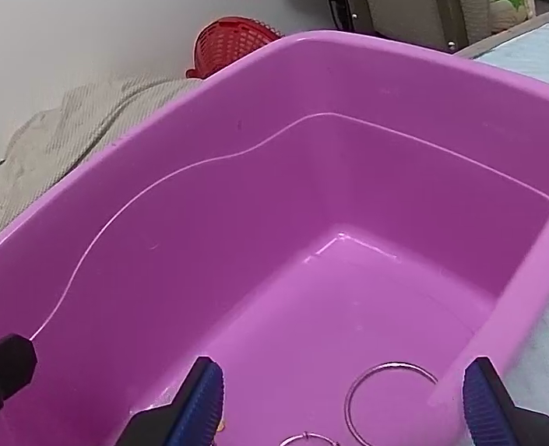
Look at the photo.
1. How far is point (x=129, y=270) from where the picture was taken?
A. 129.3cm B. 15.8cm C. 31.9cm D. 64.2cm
C
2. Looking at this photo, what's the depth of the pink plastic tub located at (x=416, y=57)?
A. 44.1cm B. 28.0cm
B
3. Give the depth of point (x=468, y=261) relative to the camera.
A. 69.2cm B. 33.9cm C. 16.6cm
B
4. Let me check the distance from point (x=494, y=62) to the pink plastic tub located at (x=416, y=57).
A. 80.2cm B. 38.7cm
B
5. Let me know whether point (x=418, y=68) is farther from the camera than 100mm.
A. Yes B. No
A
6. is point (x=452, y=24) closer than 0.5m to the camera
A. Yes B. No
B
